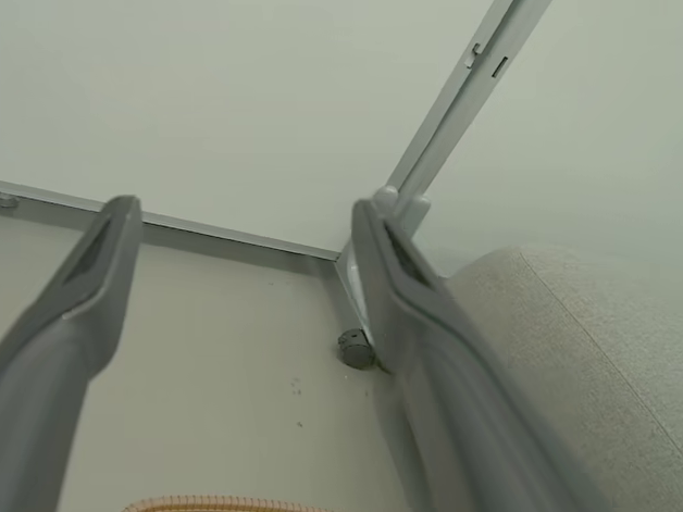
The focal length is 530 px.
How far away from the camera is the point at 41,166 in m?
0.749

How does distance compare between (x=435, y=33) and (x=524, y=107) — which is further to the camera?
(x=524, y=107)

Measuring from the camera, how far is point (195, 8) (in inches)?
26.92

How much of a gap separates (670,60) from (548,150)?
0.233 metres

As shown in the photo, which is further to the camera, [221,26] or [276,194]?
[276,194]

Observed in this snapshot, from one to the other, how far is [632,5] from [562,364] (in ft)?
1.989

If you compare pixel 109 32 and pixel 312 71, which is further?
pixel 312 71

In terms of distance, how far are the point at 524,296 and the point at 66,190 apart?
0.678 meters

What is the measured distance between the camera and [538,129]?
989 millimetres

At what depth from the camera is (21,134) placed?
2.325 feet

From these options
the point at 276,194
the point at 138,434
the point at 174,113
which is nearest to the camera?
the point at 138,434

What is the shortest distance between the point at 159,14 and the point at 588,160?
0.811 m

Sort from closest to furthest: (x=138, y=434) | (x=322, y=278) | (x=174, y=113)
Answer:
(x=138, y=434) < (x=174, y=113) < (x=322, y=278)

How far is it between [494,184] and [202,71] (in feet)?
1.896

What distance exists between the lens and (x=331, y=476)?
0.758 metres

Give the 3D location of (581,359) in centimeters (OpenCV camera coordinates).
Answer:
(25.0, 10.9, 62.3)

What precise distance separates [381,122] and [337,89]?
101mm

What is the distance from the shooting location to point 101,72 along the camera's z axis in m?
0.693

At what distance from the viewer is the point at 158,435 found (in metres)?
0.666

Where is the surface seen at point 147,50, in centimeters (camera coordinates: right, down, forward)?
(-26.7, -29.0, 69.7)

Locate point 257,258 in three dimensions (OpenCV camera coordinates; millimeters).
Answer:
(-167, 5, 1064)

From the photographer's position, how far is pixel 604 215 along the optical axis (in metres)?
1.179

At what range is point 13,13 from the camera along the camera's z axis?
1.994 ft
